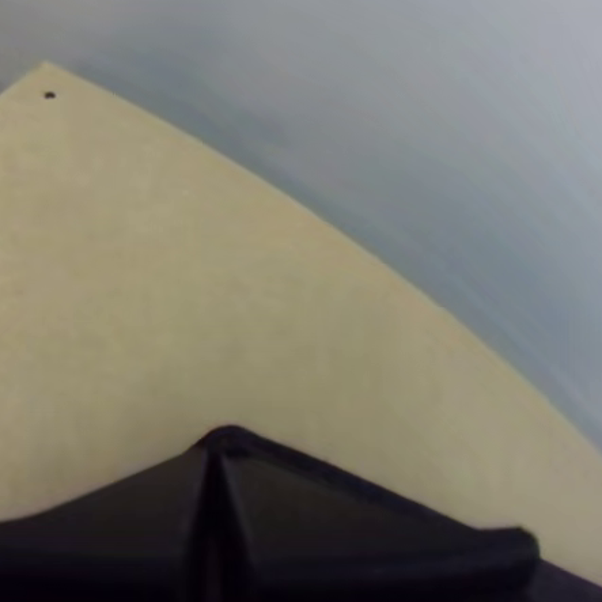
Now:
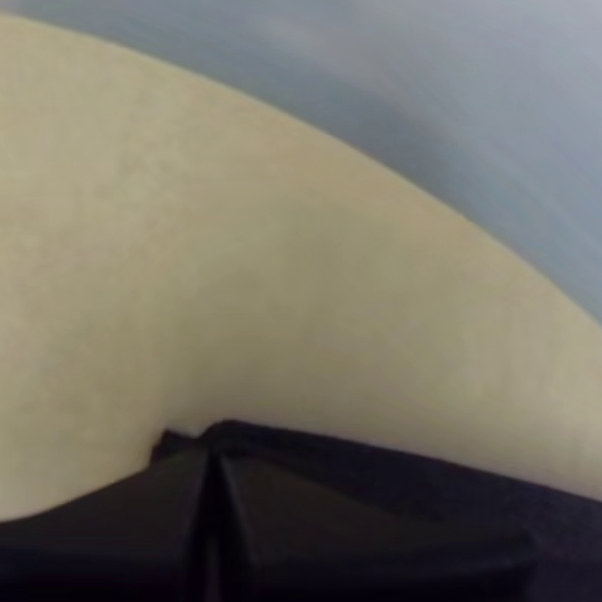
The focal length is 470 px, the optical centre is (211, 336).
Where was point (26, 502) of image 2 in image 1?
[40, 421]
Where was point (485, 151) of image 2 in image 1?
[421, 253]
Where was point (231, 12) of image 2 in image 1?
[227, 125]
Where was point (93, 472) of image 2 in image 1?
[104, 404]
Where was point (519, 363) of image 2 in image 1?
[451, 390]
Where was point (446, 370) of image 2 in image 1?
[390, 381]
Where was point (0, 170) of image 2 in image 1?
[63, 176]
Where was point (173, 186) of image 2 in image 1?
[188, 215]
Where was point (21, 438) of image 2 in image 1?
[47, 366]
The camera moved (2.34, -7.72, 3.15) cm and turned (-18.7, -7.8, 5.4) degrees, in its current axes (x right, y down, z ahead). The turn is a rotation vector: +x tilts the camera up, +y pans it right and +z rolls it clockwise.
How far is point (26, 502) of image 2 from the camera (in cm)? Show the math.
Match in image 1: (40, 421)
Lens distortion: too large to triangulate
Estimated depth ≈ 14.6 cm
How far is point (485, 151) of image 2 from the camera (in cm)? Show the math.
Match in image 1: (421, 253)
Lens distortion: too large to triangulate
Estimated depth ≈ 29.4 cm
